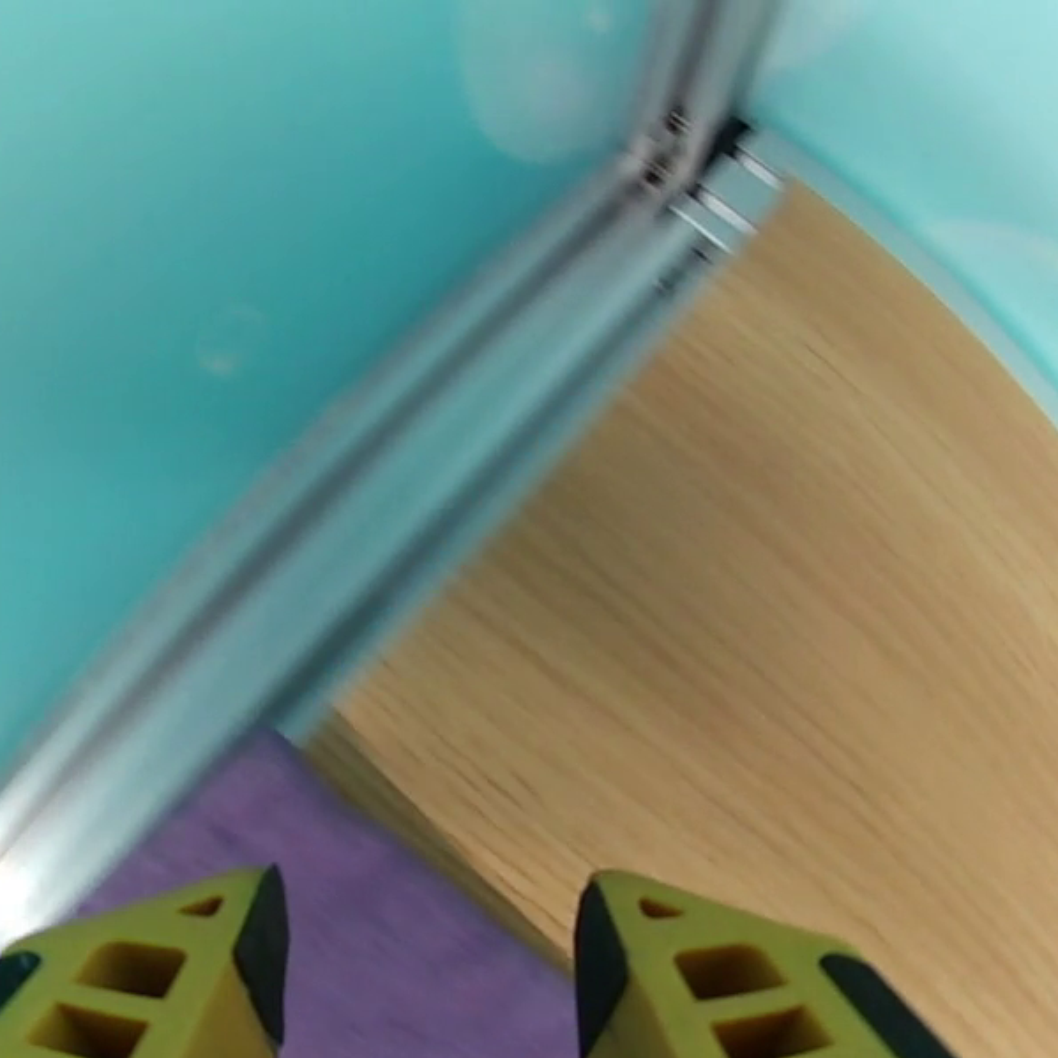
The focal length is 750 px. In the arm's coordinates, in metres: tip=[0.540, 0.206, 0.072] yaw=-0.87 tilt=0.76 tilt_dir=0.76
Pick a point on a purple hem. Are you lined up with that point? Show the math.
Purple hem: at (377, 901)
Going straight down, the gripper lands at: (465, 848)
Gap right in the image ≈ -0.018 m
Gap up in the image ≈ -0.012 m
Image right, in the arm's axes = (cos(yaw), sin(yaw)) = (cos(-0.87), sin(-0.87)) = (0.645, -0.764)
Image up, in the arm's axes = (-sin(yaw), cos(yaw)) = (0.764, 0.645)
Move = gap right × image right + gap up × image up = -0.018 × (0.645, -0.764) + (-0.012) × (0.764, 0.645) = (-0.021, 0.006) m
Goal = tip + move = (0.540, 0.206) + (-0.021, 0.006) = (0.519, 0.212) m
Length of the move = √((-0.021)² + 0.006²) = 0.022 m
Lined up (within 0.02 m)? 0.022 ≥ 0.02, so no
